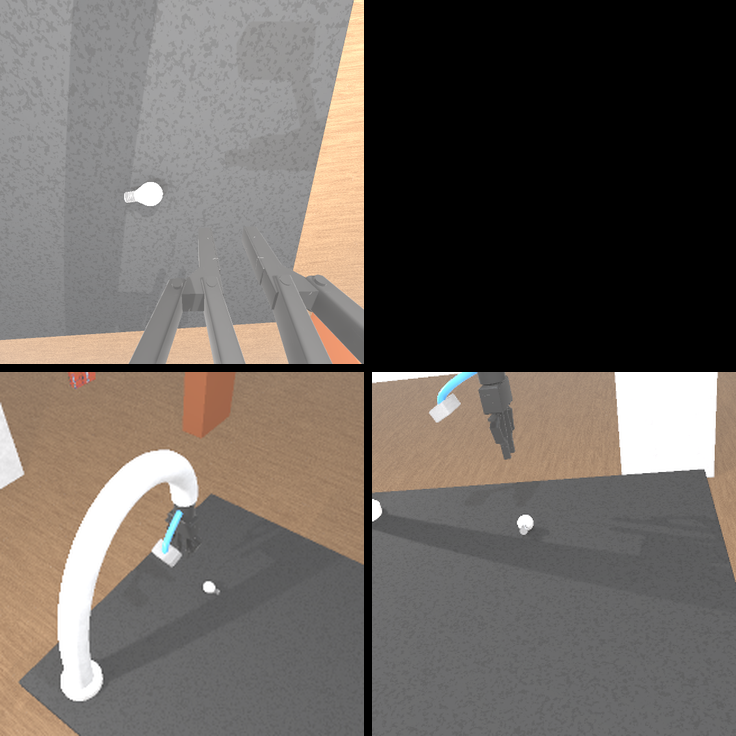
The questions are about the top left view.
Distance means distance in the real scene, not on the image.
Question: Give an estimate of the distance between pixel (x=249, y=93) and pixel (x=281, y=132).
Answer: 0.059 metres

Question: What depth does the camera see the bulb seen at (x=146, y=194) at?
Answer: 0.216 metres

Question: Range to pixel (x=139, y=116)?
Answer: 0.204 metres

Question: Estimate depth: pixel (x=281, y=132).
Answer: 0.212 metres

